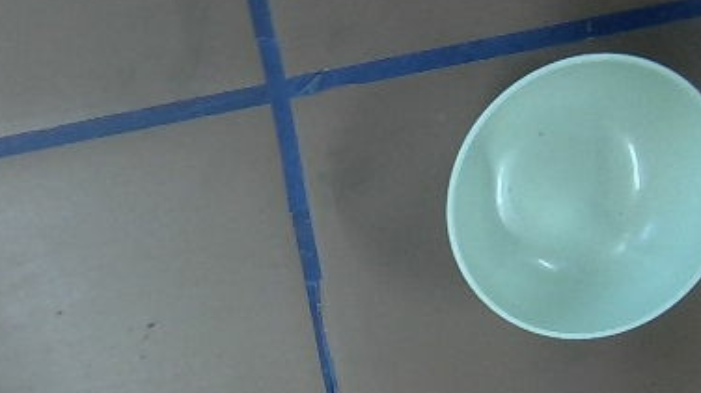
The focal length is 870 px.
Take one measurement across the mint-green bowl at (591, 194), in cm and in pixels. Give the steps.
Physical size ≈ 13.7 cm
Edges: (484, 303), (697, 89)
Size in the image = √((697 - 484)² + (303 - 89)²) = 302 px
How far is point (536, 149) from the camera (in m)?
0.45
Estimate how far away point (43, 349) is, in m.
0.48
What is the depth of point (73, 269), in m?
0.47
